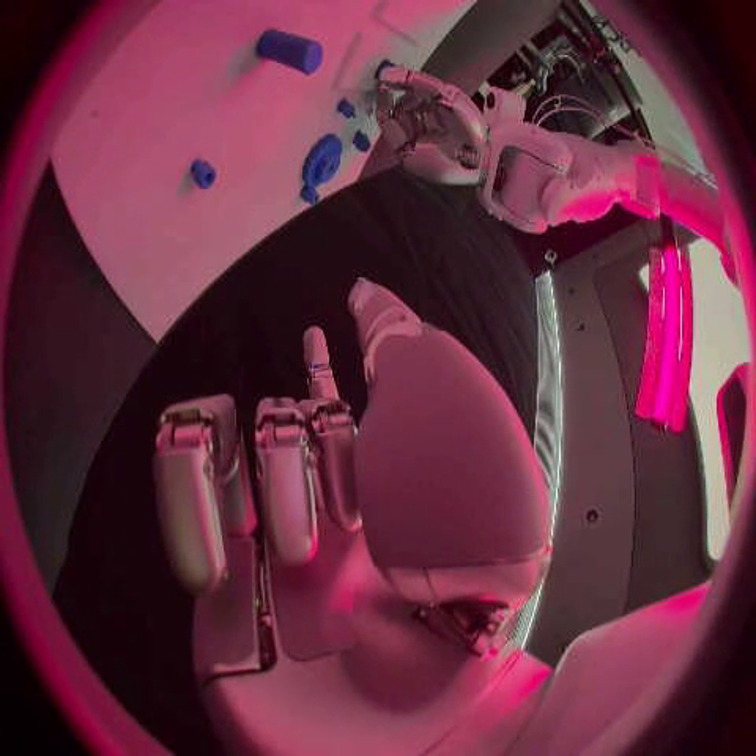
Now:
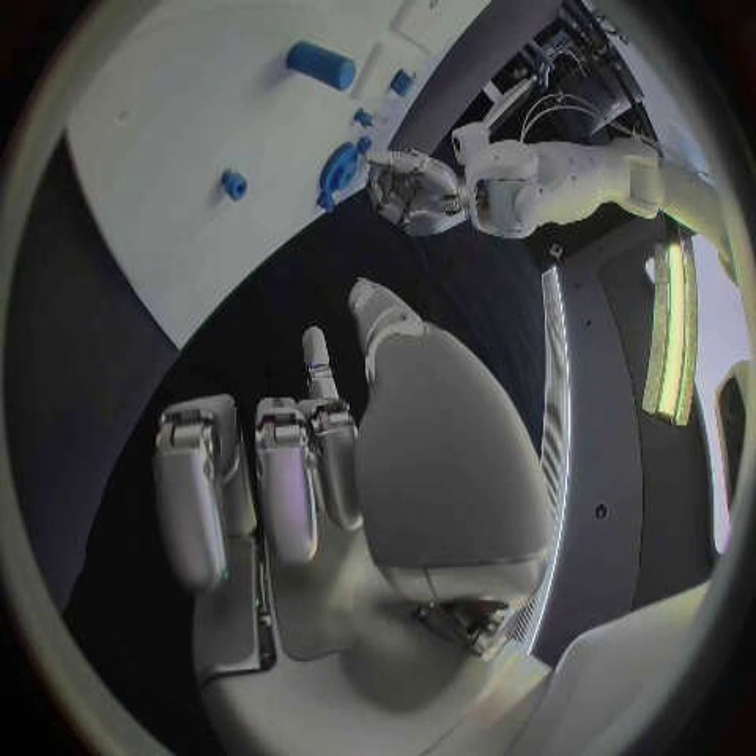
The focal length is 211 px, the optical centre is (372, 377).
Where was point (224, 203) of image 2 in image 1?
[197, 194]
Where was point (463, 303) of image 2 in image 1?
[456, 304]
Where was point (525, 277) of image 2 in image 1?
[518, 283]
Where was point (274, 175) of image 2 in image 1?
[250, 165]
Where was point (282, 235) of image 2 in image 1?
[263, 228]
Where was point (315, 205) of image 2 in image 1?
[298, 198]
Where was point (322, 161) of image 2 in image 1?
[302, 152]
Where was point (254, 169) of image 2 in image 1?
[227, 159]
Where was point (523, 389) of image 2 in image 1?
[515, 393]
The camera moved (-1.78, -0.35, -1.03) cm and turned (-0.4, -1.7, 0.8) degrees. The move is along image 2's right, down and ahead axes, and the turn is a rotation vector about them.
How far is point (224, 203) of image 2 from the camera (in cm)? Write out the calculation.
Match in image 1: (197, 194)
Lens distortion: too large to triangulate
Depth ≈ 10.9 cm
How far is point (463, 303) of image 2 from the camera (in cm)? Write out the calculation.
Match in image 1: (456, 304)
Lens distortion: too large to triangulate
Depth ≈ 100.0 cm
